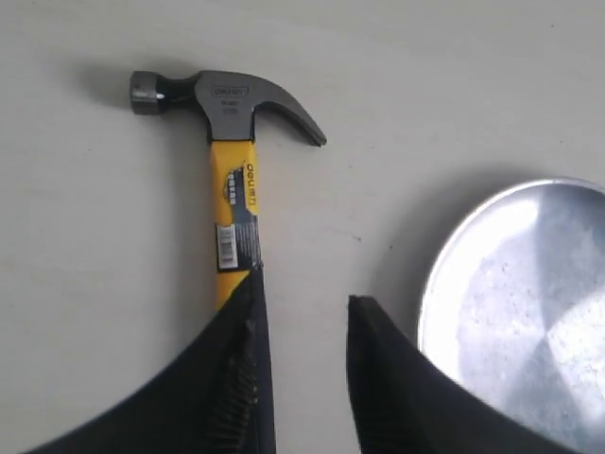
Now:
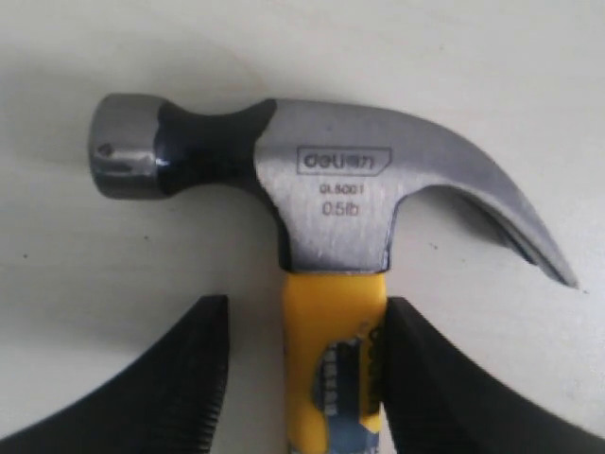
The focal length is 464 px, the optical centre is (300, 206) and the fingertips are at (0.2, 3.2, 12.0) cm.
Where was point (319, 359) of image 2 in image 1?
[226, 178]
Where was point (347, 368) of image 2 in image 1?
[238, 181]
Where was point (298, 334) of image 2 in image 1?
[216, 168]
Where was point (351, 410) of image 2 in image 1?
[241, 201]
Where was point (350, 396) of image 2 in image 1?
[240, 195]
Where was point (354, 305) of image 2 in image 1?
[239, 153]
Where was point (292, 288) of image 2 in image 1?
[213, 148]
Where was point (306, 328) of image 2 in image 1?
[220, 164]
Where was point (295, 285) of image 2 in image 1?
[214, 146]
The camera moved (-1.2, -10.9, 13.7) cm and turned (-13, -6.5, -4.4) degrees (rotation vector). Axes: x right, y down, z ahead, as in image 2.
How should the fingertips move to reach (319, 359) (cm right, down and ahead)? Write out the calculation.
Same point in image 1: (226, 178)
Lens distortion: small
With the camera's turn undone = (226, 178) rotated by (13, 6.5, 4.4) degrees = (284, 66)
Shift in y = 66 - 359 = -293 px
Pixels from centre = 66 - 206 = -140 px
Depth = (focal length * move down - pixels from centre * move ahead) / shift = (464 * (-10.9) - (-140) * 13.7) / (-293) = (-5057.6 - (-1918)) / (-293) = -3139.6 / (-293) = 10.7 cm
Right of the camera = (x - centre x) * depth / focal length = (319 - 300) * 10.7 / 464 = 0.4 cm
Down from the camera = (y - centre y) * depth / focal length = (359 - 206) * 10.7 / 464 = 3.5 cm
From the fingertips = (right, down, depth) - fingertips = (0.4, 3.5, 10.7) - (0.2, 3.2, 12.0) = (0.2, 0.3, -1.3) cm
Between the fingers? yes
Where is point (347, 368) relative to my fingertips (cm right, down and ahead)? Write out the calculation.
Same point in image 1: (238, 181)
Lens distortion: small
With the camera's turn undone = (238, 181) rotated by (13, 6.5, 4.4) degrees = (296, 70)
Shift in y = 70 - 368 = -298 px
Pixels from centre = 70 - 206 = -136 px
Depth = (focal length * move down - pixels from centre * move ahead) / shift = (464 * (-10.9) - (-136) * 13.7) / (-298) = (-5057.6 - (-1863.2)) / (-298) = -3194.4 / (-298) = 10.7 cm
Right of the camera = (x - centre x) * depth / focal length = (347 - 300) * 10.7 / 464 = 1.1 cm
Down from the camera = (y - centre y) * depth / focal length = (368 - 206) * 10.7 / 464 = 3.7 cm
From the fingertips = (right, down, depth) - fingertips = (1.1, 3.7, 10.7) - (0.2, 3.2, 12.0) = (0.9, 0.5, -1.3) cm
Between the fingers? yes
